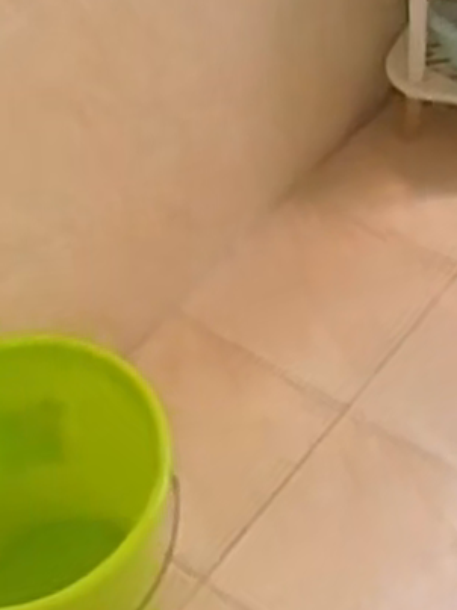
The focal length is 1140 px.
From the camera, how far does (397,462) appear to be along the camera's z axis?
4.837 ft

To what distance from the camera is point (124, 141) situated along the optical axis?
4.409ft

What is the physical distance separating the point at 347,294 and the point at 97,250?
44.9 centimetres

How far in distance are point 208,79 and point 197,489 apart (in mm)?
510

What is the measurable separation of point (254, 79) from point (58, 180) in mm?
374

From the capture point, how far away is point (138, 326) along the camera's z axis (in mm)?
1500

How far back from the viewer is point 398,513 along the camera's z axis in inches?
56.01

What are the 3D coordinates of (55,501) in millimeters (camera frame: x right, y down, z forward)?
(-210, 237, 1405)

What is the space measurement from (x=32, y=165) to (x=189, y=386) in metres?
0.41

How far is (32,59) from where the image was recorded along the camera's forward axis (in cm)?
120.2

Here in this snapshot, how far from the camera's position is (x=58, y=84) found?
4.057 feet

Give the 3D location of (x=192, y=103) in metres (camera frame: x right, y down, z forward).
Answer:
(-0.044, -0.248, 1.389)

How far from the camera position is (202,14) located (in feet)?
4.33

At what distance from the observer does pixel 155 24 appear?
4.185ft

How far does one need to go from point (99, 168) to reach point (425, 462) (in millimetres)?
560

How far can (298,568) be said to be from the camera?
1376mm

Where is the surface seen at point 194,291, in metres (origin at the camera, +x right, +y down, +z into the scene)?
(-0.049, -0.021, 1.652)

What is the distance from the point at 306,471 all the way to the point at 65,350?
0.40 meters
